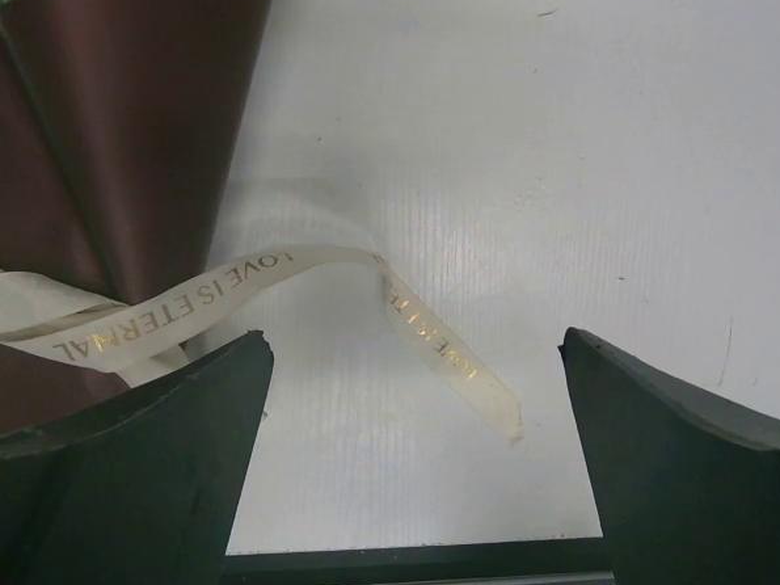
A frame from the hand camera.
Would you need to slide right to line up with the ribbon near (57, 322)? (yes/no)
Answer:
no
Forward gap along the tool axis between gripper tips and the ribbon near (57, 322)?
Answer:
That'd be 3.8 centimetres.
